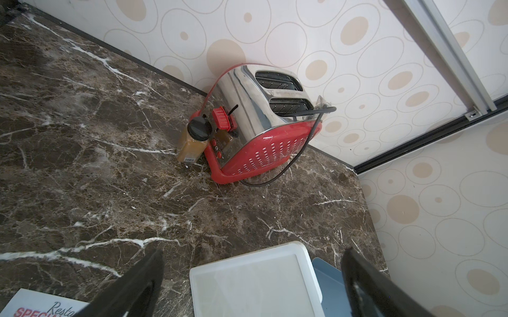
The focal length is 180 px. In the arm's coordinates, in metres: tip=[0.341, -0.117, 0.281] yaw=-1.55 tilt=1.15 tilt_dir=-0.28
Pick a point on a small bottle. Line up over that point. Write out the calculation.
Small bottle: pixel (193, 142)
Going straight down, the gripper lands at: (159, 277)
Error right in the picture ≈ -0.009 m (measured parallel to the ground, though from here the point appears right of the landing spot)
Error up in the picture ≈ 0.195 m
Picture right, in the arm's axes = (cos(yaw), sin(yaw)) = (cos(-1.55), sin(-1.55)) = (0.021, -1.000)
Picture up, in the arm's axes = (-sin(yaw), cos(yaw)) = (1.000, 0.021)
Move = error right × picture right + error up × picture up = -0.009 × (0.021, -1.000) + 0.195 × (1.000, 0.021) = (0.195, 0.013) m
Target = tip + move = (0.341, -0.117) + (0.195, 0.013) = (0.536, -0.104) m
Length of the move = √(0.195² + 0.013²) = 0.195 m
Lined up before moving (within 0.02 m)? 0.195 ≥ 0.02, so no
